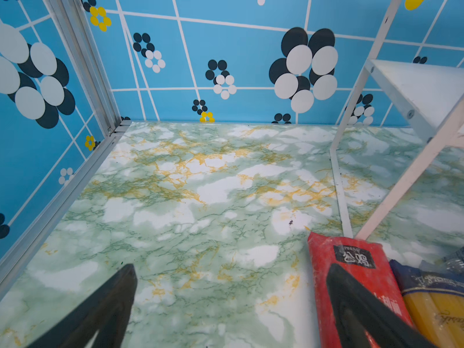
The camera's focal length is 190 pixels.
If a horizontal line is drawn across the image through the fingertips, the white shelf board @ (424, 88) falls above it.
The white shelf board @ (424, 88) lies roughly 263 millimeters from the fingertips.
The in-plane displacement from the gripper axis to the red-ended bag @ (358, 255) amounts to 139 millimeters to the right and 91 millimeters down.
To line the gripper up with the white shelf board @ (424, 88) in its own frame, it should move 207 millimeters to the right and 59 millimeters up.
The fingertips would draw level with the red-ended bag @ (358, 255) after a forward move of 81 millimeters.
